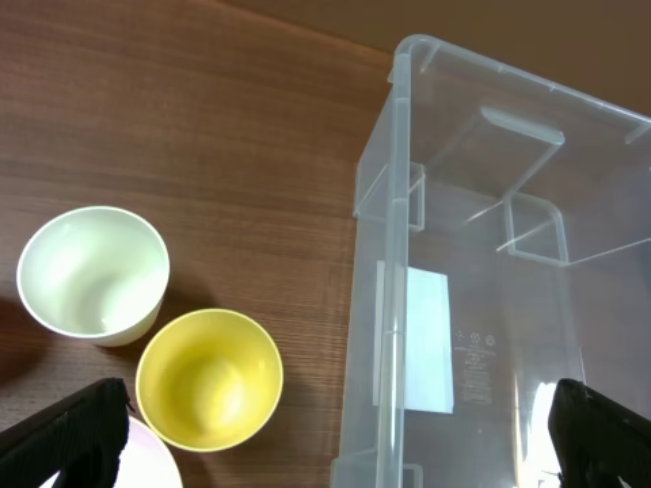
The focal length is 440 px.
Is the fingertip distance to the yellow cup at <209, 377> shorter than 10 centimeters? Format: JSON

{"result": false}

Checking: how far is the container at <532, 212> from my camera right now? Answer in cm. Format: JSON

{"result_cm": 47.5}

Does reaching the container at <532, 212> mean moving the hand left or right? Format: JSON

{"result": "right"}

